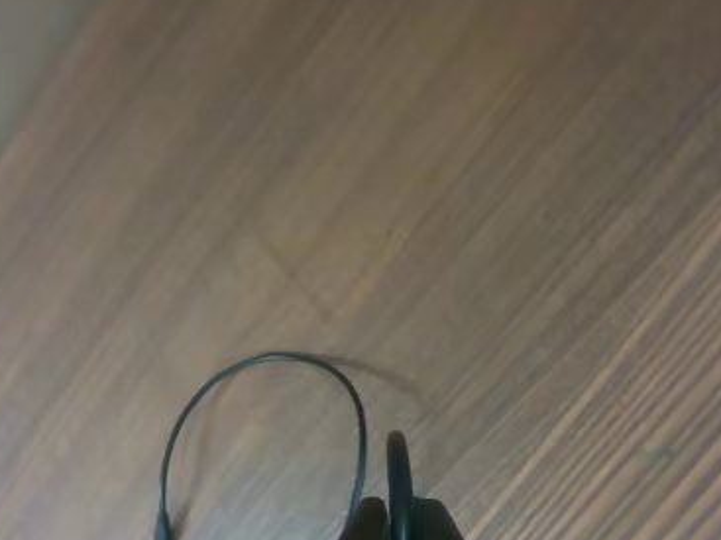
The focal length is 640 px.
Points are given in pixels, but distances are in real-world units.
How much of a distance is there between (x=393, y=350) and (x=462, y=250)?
2.41 inches

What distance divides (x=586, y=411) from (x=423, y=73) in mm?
203

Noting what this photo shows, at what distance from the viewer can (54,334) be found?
0.47 m

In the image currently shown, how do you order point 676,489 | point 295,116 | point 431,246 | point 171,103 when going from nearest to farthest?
point 676,489, point 431,246, point 295,116, point 171,103

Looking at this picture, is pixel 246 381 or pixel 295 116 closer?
pixel 246 381

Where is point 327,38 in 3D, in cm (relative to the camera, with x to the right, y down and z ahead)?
(-2.0, -14.3, 40.3)

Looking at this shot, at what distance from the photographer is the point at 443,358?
30.8 centimetres

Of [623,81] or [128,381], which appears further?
[128,381]

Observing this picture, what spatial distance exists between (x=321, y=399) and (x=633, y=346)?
160 mm

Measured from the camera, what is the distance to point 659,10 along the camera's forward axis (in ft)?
0.97

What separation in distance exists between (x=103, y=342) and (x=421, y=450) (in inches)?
9.74

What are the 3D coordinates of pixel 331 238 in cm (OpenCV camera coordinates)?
(-1.6, -1.7, 36.2)

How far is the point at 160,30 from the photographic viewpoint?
496mm

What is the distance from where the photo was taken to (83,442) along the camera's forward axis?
1.392 feet

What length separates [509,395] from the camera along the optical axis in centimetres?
28.5

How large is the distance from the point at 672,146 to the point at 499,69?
0.10m

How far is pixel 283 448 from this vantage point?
342mm

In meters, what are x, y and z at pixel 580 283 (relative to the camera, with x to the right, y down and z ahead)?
(0.100, 0.006, 0.282)

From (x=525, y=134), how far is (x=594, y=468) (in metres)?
0.16

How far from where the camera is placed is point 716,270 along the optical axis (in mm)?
254

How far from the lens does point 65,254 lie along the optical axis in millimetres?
486

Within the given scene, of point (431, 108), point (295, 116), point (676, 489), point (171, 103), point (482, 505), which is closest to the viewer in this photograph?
point (676, 489)

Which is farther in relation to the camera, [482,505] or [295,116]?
[295,116]
